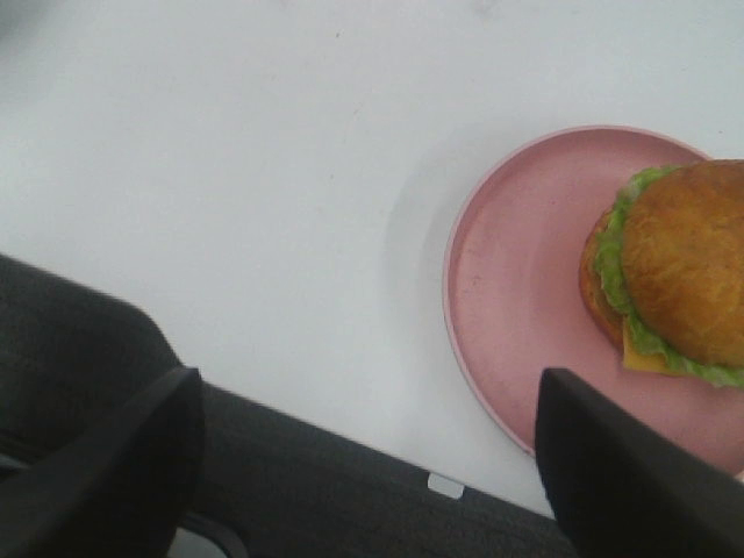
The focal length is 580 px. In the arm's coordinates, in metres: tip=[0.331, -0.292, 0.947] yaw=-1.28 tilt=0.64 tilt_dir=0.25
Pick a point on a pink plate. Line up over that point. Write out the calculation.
Pink plate: at (512, 280)
Spot straight below the gripper: (352, 412)
Gap right in the picture ≈ 0.092 m
Gap up in the picture ≈ 0.074 m
Picture right, in the arm's axes = (cos(yaw), sin(yaw)) = (cos(-1.28), sin(-1.28)) = (0.287, -0.958)
Picture up, in the arm's axes = (-sin(yaw), cos(yaw)) = (0.958, 0.287)
Move = gap right · picture right + gap up · picture up = 0.092 · (0.287, -0.958) + 0.074 · (0.958, 0.287) = (0.097, -0.067) m
New position = tip + move = (0.331, -0.292) + (0.097, -0.067) = (0.428, -0.359) m
Length of the move = √(0.097² + (-0.067)²) = 0.118 m
Already lined up (within 0.02 m)? 0.118 ≥ 0.02, so no
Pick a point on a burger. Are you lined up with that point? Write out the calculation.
Burger: at (674, 273)
Spot straight below the gripper: (352, 412)
Gap right in the picture ≈ 0.128 m
Gap up in the picture ≈ 0.054 m
Picture right, in the arm's axes = (cos(yaw), sin(yaw)) = (cos(-1.28), sin(-1.28)) = (0.287, -0.958)
Picture up, in the arm's axes = (-sin(yaw), cos(yaw)) = (0.958, 0.287)
Move = gap right · picture right + gap up · picture up = 0.128 · (0.287, -0.958) + 0.054 · (0.958, 0.287) = (0.088, -0.107) m
New position = tip + move = (0.331, -0.292) + (0.088, -0.107) = (0.419, -0.399) m
Length of the move = √(0.088² + (-0.107)²) = 0.139 m
Lined up (within 0.02 m)? 0.139 ≥ 0.02, so no
